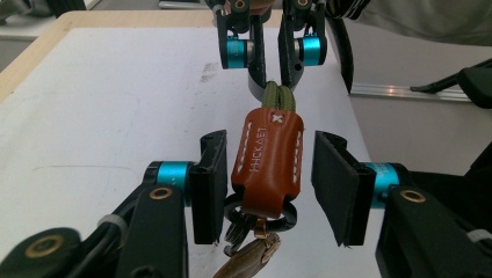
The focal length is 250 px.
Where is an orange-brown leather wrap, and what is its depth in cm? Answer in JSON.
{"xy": [267, 166], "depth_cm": 7.7}
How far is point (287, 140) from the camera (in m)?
0.081
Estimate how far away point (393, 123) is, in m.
1.123
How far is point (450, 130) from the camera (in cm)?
109.3
